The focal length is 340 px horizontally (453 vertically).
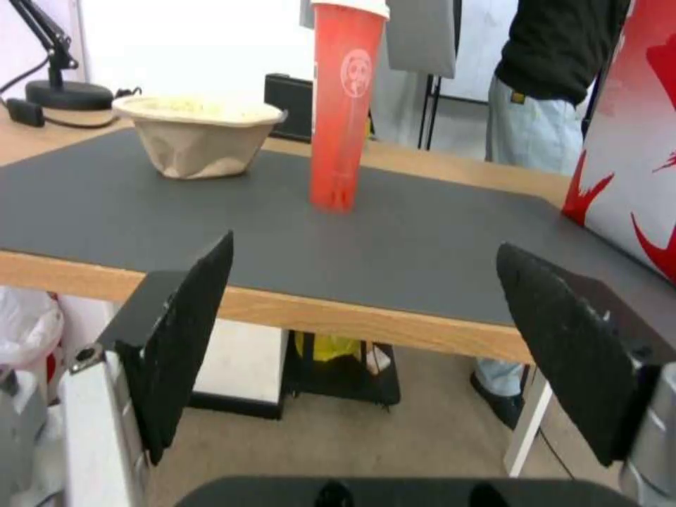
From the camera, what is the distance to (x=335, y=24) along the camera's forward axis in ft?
1.18

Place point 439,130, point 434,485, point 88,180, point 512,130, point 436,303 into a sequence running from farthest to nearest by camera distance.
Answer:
1. point 439,130
2. point 512,130
3. point 88,180
4. point 436,303
5. point 434,485

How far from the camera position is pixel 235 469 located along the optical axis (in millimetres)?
1050

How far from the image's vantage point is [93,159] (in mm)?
461

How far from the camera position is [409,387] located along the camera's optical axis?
142.7 centimetres

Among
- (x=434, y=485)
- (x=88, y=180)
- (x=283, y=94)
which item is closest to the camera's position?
(x=434, y=485)

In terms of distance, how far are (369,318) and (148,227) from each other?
226 mm

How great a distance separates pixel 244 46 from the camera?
853 mm

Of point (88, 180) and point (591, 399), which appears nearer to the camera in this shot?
point (591, 399)

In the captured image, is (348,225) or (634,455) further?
(348,225)

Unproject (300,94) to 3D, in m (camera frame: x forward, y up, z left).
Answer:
(0.720, 0.251, 0.077)

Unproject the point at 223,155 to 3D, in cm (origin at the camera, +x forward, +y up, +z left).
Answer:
(44.9, 9.7, 14.8)

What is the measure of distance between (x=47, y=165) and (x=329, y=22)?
36.6 cm

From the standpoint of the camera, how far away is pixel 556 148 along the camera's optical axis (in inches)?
48.91

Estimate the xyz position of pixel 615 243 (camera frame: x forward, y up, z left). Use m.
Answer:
(0.466, 0.011, -0.383)

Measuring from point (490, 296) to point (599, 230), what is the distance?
297 millimetres

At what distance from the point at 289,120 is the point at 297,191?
304 millimetres

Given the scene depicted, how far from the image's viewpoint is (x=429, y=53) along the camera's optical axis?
6.403 ft

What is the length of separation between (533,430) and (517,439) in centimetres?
6.4

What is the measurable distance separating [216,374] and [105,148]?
79.0 cm

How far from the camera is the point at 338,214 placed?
0.43 meters

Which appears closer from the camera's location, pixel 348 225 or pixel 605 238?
pixel 348 225

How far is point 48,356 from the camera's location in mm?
924
